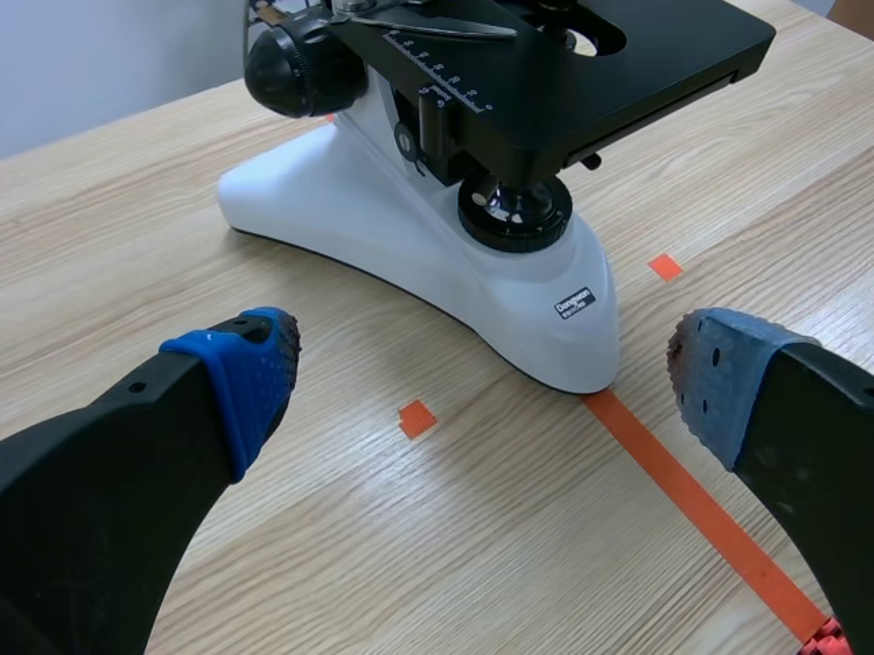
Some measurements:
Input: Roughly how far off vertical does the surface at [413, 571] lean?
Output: Around 90 deg
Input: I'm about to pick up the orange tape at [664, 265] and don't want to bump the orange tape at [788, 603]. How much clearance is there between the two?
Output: Around 108 mm
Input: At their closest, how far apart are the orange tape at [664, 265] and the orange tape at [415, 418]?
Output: Around 195 mm
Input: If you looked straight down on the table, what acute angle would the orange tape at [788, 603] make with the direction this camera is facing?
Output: Around 34 deg
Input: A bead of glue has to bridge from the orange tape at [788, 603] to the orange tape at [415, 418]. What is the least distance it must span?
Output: Around 90 mm
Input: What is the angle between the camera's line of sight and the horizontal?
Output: Around 56 deg
